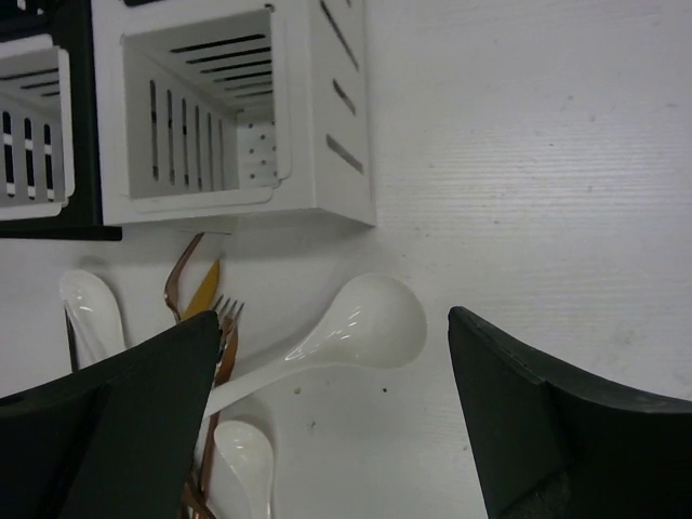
Between the spot at pixel 140,314 and the spot at pixel 662,40, what's the distance?
(A) 62cm
(B) 41cm
=> (B) 41cm
Estimate the distance between the camera and the spot at pixel 508,347.
(A) 4cm
(B) 7cm
(C) 10cm
=> (C) 10cm
Which of the spot at pixel 471,422 and the spot at pixel 140,314 is at the greater distance from the camera?
(A) the spot at pixel 471,422
(B) the spot at pixel 140,314
=> (B) the spot at pixel 140,314
what's the real distance the spot at pixel 47,364 to the spot at pixel 647,71
(A) 127cm
(B) 50cm
(C) 31cm
(D) 80cm
=> (B) 50cm
Need depth of the spot at pixel 647,71 from the camera.
(A) 26cm
(B) 14cm
(C) 49cm
=> (A) 26cm
Depth estimate for the spot at pixel 284,20, please.
(A) 17cm
(B) 28cm
(C) 11cm
(D) 7cm
=> (A) 17cm
What is the depth value of the spot at pixel 662,40?
(A) 4cm
(B) 8cm
(C) 26cm
(D) 14cm
=> (C) 26cm
What's the spatial distance between the spot at pixel 284,20 and the spot at pixel 471,422?
(A) 8cm
(B) 16cm
=> (B) 16cm
